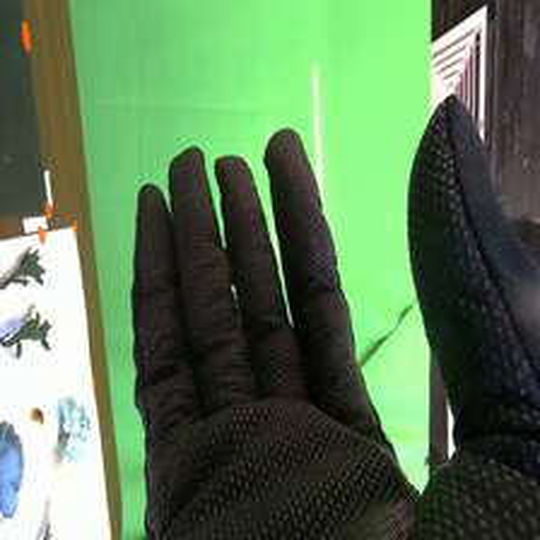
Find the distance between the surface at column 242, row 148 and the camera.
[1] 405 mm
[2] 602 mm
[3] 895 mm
[2]

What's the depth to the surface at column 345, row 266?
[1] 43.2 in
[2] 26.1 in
[2]

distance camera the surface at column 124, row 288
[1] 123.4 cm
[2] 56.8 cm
[2]

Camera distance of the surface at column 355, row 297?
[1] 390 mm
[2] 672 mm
[2]

